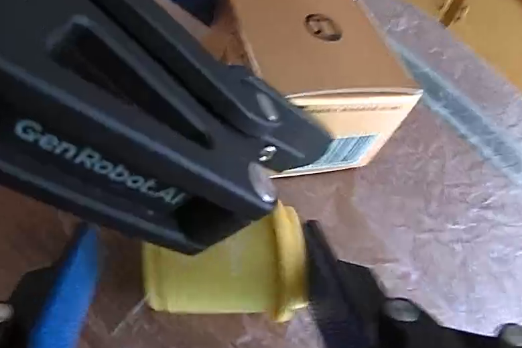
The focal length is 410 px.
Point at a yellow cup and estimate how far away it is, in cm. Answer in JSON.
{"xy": [219, 277], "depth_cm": 10.1}
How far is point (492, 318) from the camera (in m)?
0.132
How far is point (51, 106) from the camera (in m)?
0.049
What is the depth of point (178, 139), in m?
0.064
